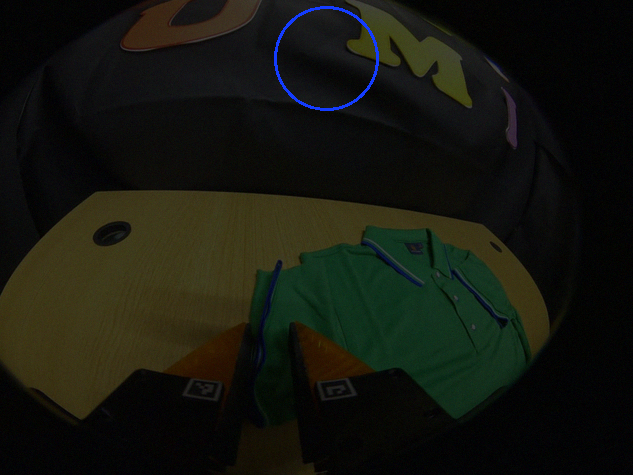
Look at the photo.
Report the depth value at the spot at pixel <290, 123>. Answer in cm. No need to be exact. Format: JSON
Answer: {"result_cm": 30}
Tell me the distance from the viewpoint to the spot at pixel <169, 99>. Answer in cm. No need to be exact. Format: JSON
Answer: {"result_cm": 20}
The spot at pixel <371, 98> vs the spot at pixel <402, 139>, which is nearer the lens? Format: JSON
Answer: {"result": "spot at pixel <371, 98>"}
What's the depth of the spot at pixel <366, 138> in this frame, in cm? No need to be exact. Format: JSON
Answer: {"result_cm": 35}
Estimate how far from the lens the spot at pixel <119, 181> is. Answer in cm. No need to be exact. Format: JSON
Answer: {"result_cm": 26}
